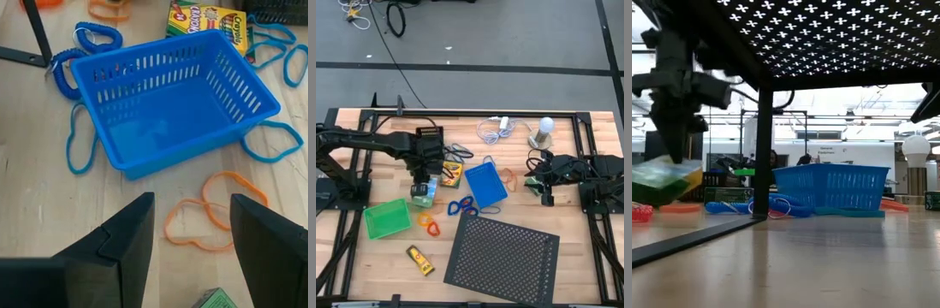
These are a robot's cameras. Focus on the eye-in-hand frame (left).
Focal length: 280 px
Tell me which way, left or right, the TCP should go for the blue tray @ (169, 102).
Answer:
left
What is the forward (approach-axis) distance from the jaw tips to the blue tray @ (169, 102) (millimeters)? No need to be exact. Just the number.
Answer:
203
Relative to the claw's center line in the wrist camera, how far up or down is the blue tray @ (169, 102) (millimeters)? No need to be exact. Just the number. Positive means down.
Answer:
-5
